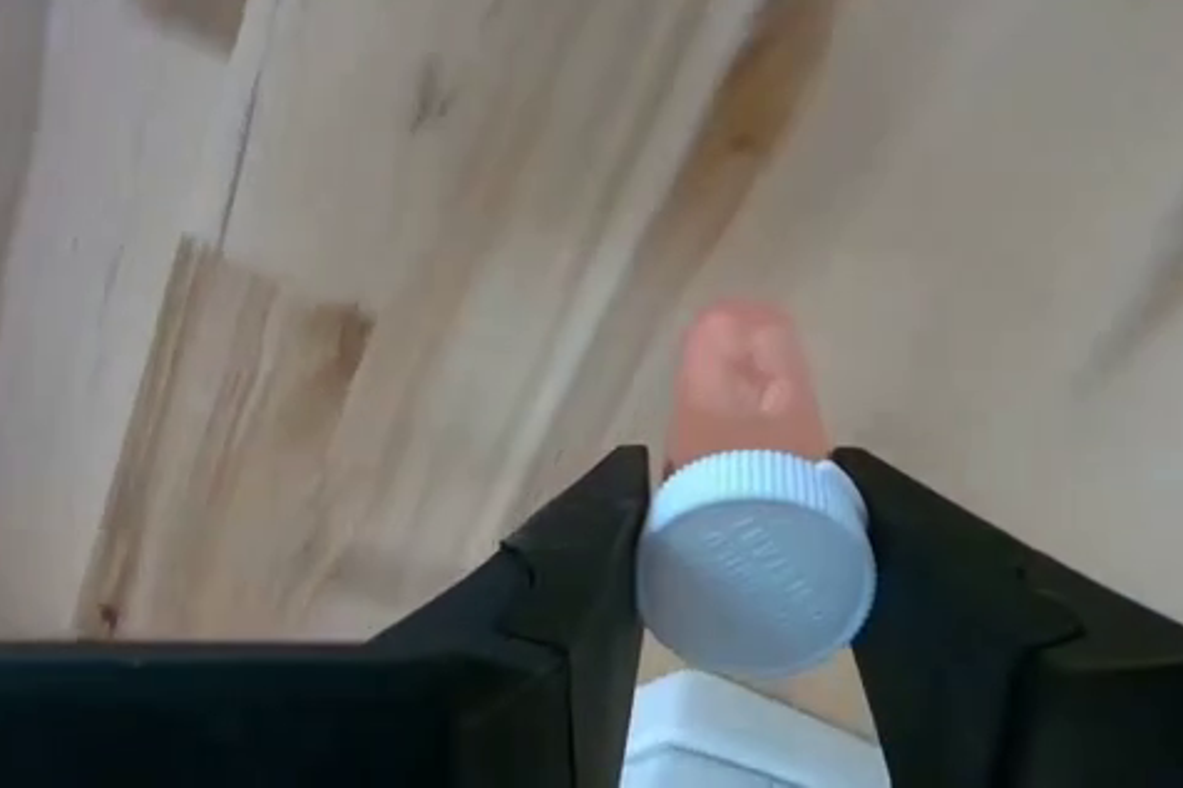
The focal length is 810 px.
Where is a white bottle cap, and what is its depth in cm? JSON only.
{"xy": [754, 575], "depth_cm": 8.2}
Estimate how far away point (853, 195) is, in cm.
16.0
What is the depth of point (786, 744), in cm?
18.4
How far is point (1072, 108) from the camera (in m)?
0.155
